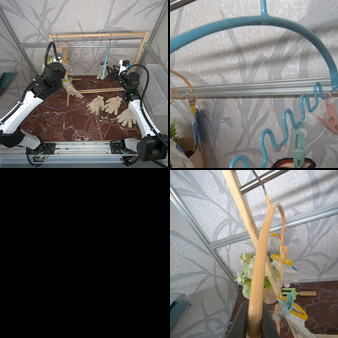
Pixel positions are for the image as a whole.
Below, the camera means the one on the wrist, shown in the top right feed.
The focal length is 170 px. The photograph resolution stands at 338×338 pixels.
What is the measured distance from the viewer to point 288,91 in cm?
43.0

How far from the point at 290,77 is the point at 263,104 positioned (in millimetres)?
109

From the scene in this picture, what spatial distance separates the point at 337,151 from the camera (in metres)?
0.468

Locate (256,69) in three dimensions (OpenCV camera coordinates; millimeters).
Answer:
(4, -35, 493)

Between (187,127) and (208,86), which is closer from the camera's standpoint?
(208,86)

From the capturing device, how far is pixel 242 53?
1.631ft

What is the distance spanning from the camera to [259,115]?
0.532m

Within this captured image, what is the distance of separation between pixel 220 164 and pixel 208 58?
394 mm

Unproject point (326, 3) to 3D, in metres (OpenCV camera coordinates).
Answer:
(0.143, -0.149, 0.391)

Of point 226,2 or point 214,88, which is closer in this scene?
point 226,2

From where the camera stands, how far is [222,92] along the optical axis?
518 mm

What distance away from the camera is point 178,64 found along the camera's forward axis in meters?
0.607

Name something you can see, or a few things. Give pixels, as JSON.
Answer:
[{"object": "blue hanger", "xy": [175, 43]}]

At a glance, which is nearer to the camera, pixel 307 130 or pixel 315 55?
pixel 315 55

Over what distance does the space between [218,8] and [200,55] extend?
0.479 ft

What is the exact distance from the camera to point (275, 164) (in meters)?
0.207

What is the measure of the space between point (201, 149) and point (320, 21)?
0.578 metres

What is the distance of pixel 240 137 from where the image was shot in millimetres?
586
